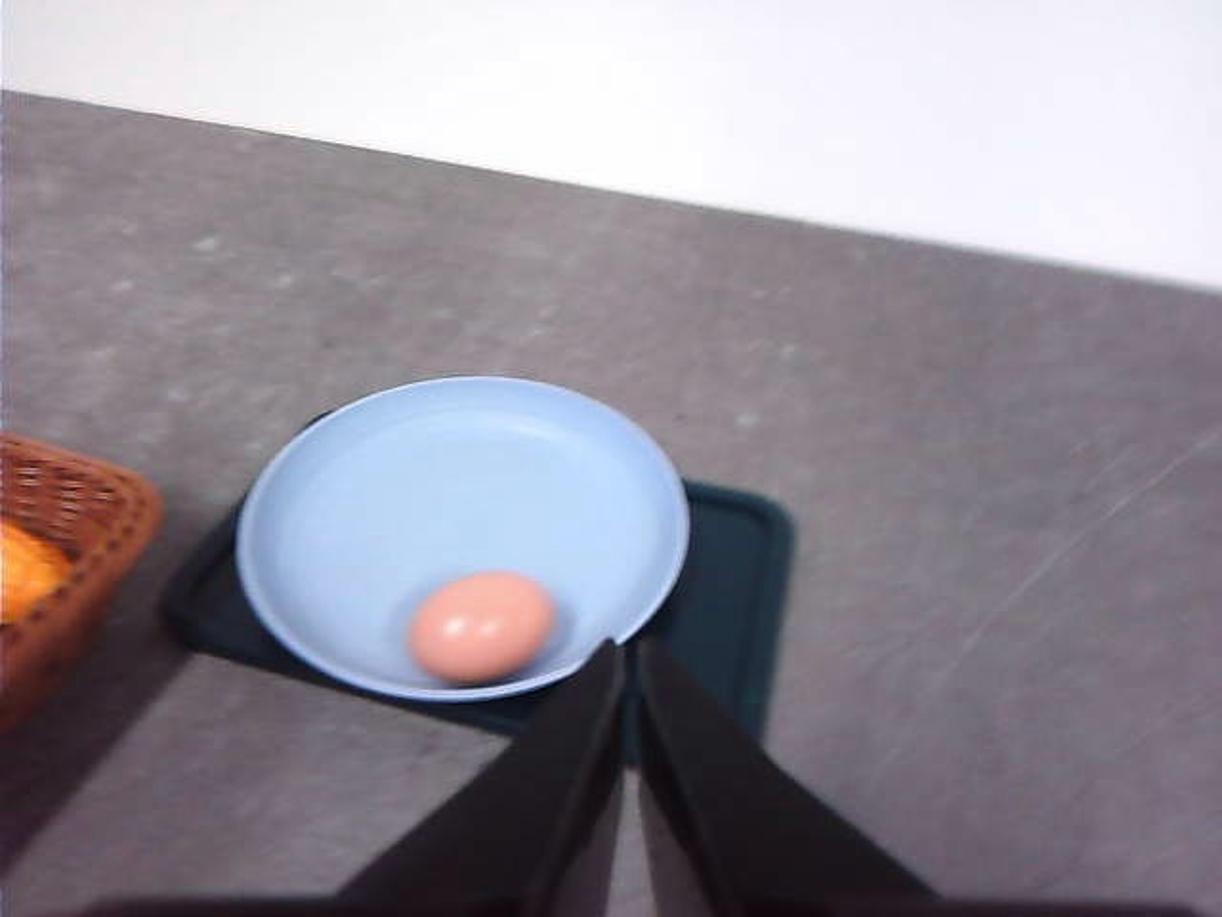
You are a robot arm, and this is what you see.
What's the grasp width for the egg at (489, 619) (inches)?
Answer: About 1.6 in across.
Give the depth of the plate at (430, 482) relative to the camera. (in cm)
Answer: That's 44.5 cm.
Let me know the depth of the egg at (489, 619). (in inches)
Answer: Its depth is about 13.4 in.
